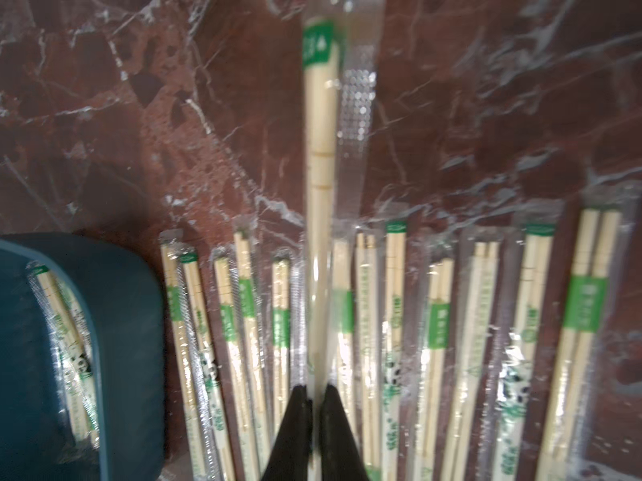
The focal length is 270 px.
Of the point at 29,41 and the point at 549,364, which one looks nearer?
the point at 549,364

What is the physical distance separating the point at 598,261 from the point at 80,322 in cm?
36.8

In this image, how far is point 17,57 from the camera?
0.219 metres

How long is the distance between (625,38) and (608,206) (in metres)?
0.069

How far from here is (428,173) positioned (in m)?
0.153

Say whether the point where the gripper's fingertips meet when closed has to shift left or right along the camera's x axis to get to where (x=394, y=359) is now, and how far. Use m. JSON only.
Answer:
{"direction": "right", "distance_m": 0.048}

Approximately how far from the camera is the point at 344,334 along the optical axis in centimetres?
17.8

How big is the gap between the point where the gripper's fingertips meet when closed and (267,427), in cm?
14.8

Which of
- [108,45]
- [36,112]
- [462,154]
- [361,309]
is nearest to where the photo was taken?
[462,154]

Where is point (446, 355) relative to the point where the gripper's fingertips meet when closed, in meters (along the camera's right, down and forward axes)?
(0.077, 0.013, 0.068)

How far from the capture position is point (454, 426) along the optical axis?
0.553 ft

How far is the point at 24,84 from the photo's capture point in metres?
0.222

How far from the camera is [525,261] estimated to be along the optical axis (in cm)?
14.5

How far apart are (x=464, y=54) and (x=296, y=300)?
0.531 feet

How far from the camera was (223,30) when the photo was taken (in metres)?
0.170

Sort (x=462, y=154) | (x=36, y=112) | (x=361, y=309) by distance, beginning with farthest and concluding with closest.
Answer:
(x=36, y=112) > (x=361, y=309) > (x=462, y=154)

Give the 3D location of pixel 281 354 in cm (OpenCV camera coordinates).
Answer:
(-2.9, 7.7, 19.4)

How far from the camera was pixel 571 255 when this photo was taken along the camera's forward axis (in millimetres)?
142

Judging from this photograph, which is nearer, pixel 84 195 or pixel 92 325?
pixel 92 325

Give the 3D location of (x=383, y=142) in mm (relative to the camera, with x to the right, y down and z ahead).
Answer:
(36, -53, 156)

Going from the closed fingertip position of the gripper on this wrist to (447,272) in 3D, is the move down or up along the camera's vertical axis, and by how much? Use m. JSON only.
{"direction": "up", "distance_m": 0.034}

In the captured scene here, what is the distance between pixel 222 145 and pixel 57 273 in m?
0.120

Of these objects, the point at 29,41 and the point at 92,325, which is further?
the point at 29,41

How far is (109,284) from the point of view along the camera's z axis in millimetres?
171

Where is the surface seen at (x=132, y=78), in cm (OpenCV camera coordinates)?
(-13.8, -11.0, 19.3)

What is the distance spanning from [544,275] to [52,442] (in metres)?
0.448

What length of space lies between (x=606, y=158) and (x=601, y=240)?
36 millimetres
